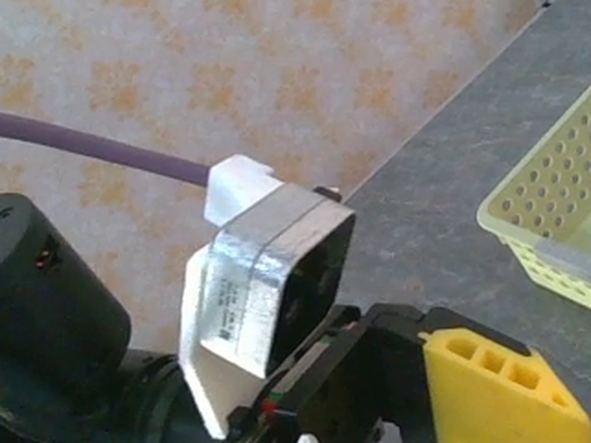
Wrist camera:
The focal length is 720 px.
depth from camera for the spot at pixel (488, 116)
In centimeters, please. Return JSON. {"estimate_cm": 70.9}
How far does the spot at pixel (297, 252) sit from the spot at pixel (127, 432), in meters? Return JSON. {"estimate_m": 0.110}
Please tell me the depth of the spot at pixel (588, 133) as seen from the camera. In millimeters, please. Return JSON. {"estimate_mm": 514}
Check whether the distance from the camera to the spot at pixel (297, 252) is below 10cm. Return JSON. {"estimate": false}
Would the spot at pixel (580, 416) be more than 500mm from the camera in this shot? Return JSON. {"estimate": false}
